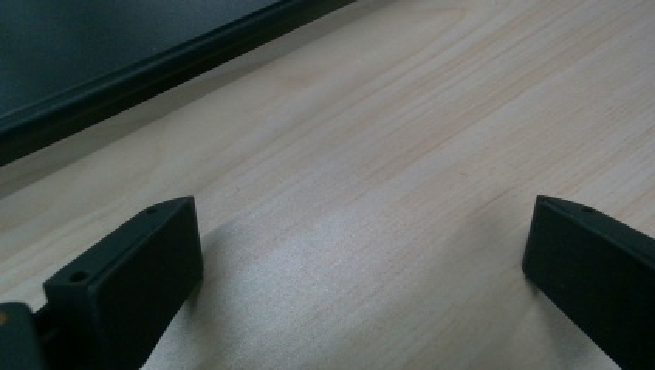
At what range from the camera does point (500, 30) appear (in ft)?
0.537

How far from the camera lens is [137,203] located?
0.354 feet

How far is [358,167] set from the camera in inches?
5.08

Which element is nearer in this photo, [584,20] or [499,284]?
[499,284]

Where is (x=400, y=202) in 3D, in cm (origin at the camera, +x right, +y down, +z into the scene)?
(2.6, 0.6, 12.2)

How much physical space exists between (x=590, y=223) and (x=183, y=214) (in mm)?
91

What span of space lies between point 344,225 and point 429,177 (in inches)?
1.48

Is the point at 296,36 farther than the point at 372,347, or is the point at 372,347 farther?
the point at 296,36

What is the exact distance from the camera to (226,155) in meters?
0.132

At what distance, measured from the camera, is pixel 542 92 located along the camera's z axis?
0.145 metres

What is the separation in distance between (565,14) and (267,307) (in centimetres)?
19.7

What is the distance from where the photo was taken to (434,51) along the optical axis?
15.7 centimetres

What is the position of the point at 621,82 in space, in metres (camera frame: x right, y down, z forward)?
(0.130, -0.045, 0.147)

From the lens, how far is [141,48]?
152mm

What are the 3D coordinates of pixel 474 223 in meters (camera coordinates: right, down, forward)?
(0.052, 0.014, 0.118)

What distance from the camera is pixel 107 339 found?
5.6cm

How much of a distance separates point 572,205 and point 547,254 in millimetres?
13

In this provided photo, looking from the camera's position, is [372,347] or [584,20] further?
[584,20]

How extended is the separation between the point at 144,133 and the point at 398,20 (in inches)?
5.11

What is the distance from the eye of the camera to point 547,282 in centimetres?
8.2

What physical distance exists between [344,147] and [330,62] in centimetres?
4.7
